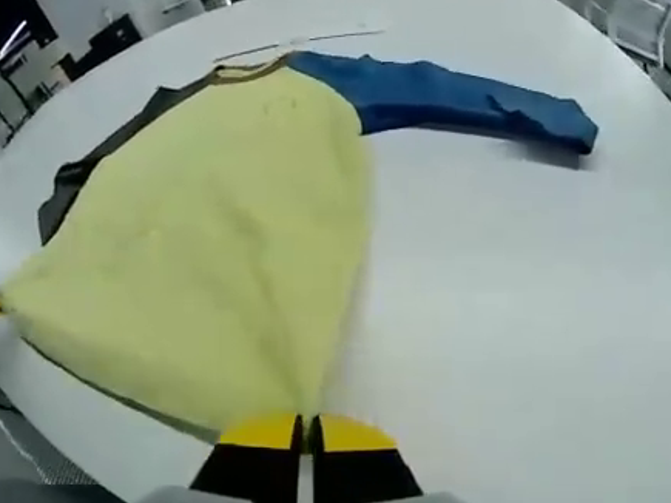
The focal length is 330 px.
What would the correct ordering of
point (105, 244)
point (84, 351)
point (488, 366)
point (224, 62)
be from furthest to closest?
point (224, 62) → point (105, 244) → point (84, 351) → point (488, 366)

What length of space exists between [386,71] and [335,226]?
21.0cm

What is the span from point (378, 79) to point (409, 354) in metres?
0.268

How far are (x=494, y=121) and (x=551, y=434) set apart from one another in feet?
0.745

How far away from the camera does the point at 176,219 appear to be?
0.240 meters

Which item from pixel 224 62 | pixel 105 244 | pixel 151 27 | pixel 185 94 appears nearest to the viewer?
pixel 105 244

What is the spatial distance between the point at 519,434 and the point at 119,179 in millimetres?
413

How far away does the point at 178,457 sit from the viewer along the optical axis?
0.140m

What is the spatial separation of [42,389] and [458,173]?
1.257ft

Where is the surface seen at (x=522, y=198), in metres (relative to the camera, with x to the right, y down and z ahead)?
(0.128, -0.037, 0.194)

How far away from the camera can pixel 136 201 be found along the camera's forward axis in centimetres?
26.8

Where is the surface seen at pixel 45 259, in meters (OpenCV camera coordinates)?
(-0.321, 0.006, 0.255)

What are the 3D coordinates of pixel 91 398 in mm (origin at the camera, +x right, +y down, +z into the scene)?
(-172, 106, 166)

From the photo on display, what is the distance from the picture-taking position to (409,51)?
340 millimetres

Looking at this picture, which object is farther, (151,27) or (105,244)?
(151,27)

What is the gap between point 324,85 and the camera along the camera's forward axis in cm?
31.0

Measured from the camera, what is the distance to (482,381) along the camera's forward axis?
0.140 metres

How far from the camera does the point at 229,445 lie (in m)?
0.080

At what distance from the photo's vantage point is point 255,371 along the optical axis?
0.490 ft

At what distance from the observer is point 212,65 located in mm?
451

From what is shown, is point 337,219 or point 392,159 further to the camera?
point 392,159

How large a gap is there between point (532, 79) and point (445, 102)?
14.0 cm
